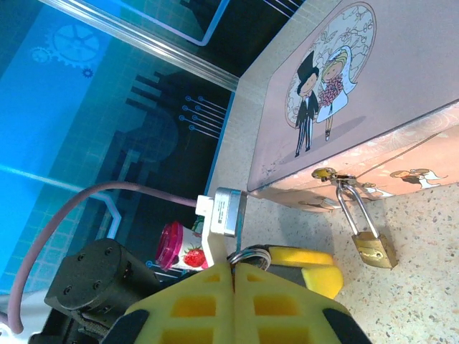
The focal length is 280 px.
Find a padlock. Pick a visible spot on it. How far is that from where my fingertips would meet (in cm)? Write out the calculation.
Where the fingertips would meet: pixel (234, 279), depth ~ 9.3 cm
Padlock: pixel (376, 251), depth ~ 21.9 cm
Ahead = object depth - fingertip depth = 21.9 - 9.3 = 12.6 cm
Right of the fingertips ~ 11.3 cm
Down from the fingertips ~ 2.5 cm
Distance = sqrt(ahead**2 + right**2 + down**2) = sqrt(12.6**2 + 11.3**2 + 2.5**2) = 17.1 cm
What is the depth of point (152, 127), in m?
0.85
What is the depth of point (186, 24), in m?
0.81
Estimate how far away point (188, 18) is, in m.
0.79
